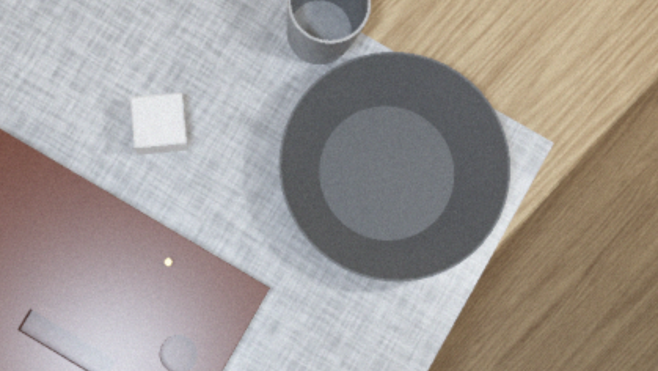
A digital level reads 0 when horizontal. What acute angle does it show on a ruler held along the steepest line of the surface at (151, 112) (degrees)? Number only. 0
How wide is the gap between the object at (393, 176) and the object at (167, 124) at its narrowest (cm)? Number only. 5.9
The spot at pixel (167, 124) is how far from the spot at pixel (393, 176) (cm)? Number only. 14.9
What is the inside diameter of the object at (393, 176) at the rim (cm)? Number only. 13.8
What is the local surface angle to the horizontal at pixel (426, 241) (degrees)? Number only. 53
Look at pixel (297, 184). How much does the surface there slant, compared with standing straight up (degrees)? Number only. 36
